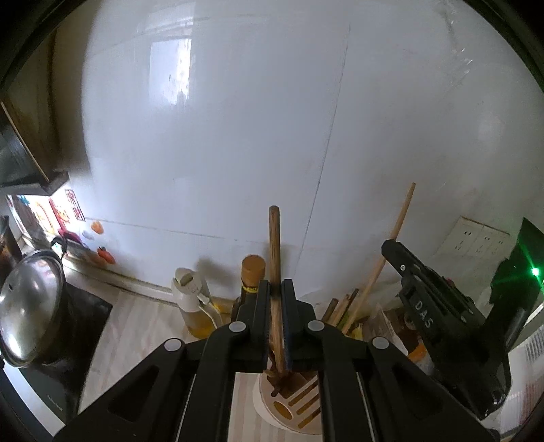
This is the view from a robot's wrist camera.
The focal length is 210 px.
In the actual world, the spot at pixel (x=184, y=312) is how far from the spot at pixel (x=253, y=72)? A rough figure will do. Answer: 37 cm
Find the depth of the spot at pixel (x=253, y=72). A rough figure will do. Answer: 16 cm
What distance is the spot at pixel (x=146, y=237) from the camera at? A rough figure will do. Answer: 32 cm
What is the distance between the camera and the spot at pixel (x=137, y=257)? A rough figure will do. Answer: 36 cm
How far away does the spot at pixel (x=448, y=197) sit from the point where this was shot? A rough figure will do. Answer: 24 cm
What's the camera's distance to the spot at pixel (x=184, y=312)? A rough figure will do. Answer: 32 cm
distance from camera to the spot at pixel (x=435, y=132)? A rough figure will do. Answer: 18 cm
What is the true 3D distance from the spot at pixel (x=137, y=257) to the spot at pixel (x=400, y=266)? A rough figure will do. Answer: 44 cm
